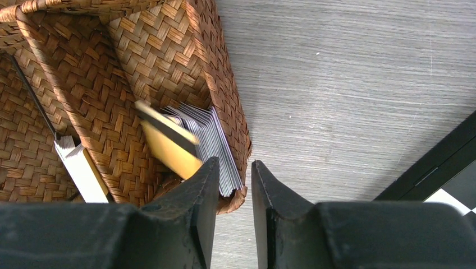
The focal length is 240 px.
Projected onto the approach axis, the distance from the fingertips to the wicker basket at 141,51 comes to 105 millimeters.
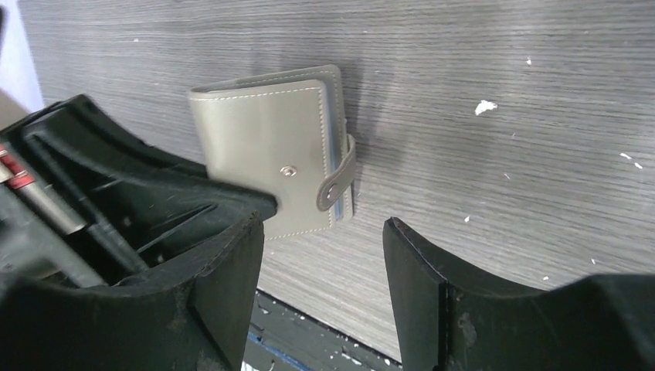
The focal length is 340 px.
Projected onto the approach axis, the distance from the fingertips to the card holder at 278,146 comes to 54 millimeters.
